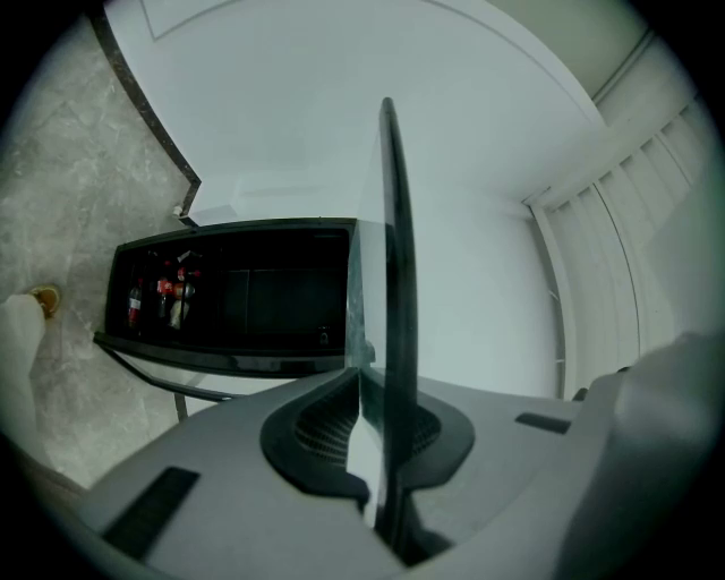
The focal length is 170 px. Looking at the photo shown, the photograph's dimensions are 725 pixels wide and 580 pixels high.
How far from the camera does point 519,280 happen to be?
106.5 cm

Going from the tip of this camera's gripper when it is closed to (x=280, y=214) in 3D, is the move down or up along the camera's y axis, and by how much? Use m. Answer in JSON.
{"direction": "up", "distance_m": 0.450}

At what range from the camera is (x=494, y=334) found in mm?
909

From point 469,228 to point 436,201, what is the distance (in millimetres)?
303

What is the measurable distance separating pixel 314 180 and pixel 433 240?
784mm

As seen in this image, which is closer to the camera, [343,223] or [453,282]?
[343,223]

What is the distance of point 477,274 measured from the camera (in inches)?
38.82

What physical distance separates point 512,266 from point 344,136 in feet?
4.742

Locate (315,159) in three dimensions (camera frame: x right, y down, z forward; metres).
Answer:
(-0.264, -0.716, 0.803)

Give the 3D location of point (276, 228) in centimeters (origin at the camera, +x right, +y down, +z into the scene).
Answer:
(-23.2, -16.0, 41.9)

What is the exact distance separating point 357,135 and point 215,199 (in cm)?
88.0

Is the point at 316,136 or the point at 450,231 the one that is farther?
the point at 450,231

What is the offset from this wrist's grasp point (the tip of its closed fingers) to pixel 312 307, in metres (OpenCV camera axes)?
(-0.215, 0.028, 0.565)

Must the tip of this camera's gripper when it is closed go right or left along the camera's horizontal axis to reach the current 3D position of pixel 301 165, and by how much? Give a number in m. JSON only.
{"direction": "left", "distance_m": 0.358}

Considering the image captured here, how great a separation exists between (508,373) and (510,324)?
332 mm

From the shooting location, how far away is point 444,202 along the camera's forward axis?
1.025 meters

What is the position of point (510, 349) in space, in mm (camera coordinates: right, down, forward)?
(996, 420, 909)

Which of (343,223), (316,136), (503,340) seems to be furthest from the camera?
(503,340)

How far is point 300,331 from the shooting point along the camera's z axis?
2.129ft

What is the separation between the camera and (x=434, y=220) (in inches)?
38.97

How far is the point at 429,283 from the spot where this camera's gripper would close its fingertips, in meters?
0.878

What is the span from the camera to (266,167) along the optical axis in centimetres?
78.8

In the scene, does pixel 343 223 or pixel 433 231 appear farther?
pixel 433 231

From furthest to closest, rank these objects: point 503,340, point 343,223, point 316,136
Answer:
point 503,340
point 316,136
point 343,223

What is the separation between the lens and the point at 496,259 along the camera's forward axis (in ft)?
3.456

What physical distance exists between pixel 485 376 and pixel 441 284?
0.632 m

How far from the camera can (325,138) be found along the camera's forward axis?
695 mm
